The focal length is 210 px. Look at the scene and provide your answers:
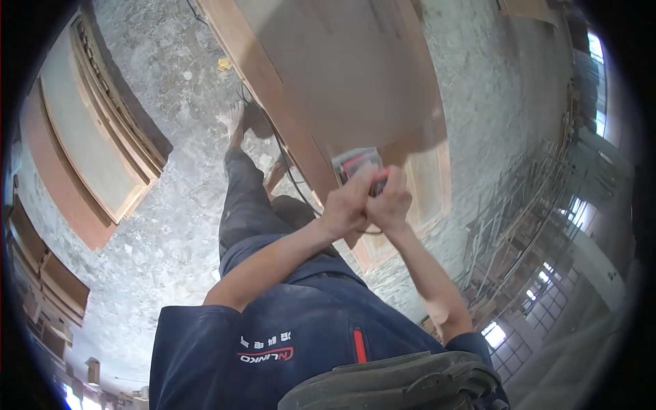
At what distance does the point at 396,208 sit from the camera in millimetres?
397

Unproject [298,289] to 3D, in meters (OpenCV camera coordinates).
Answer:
(-0.038, 0.108, 0.271)

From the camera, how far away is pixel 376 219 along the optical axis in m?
0.41

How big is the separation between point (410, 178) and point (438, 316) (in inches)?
15.99

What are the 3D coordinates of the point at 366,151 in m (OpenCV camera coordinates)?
(0.091, -0.136, 0.465)

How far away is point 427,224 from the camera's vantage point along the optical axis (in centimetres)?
76.6

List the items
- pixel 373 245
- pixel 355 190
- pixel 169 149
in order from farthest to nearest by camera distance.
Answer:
pixel 169 149, pixel 373 245, pixel 355 190

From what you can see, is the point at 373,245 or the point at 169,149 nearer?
the point at 373,245

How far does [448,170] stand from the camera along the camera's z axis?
2.133ft

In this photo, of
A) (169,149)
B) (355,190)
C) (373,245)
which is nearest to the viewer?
(355,190)

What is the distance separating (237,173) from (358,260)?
502 millimetres

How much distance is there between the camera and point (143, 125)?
71.1 centimetres

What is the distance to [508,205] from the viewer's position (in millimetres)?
2381

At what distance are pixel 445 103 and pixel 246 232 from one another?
5.346 ft

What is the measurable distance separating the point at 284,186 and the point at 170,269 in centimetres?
107.5

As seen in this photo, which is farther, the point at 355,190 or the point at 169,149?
the point at 169,149

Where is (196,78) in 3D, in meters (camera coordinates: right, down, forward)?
(-0.639, -0.652, 0.733)

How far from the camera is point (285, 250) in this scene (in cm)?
36.0

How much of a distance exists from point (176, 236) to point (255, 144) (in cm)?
79.5

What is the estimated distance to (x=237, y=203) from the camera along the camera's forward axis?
52.3 cm

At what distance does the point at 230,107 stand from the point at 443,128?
3.039 feet

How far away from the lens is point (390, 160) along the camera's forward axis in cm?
53.3
